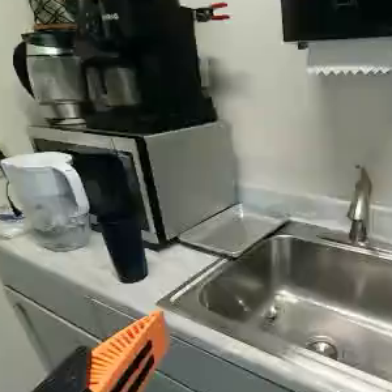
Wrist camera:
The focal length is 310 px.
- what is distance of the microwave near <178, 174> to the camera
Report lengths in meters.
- The microwave near <178, 174> sits about 0.948 meters away.
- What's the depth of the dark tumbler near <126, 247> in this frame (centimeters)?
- Close to 76.8 centimeters.
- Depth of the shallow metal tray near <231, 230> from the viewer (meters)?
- It's 0.988 meters away.
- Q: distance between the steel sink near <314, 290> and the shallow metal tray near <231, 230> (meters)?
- 0.319 meters or so.
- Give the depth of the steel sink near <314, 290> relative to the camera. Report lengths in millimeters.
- Looks like 873 millimeters.
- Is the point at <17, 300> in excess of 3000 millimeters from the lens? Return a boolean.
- false
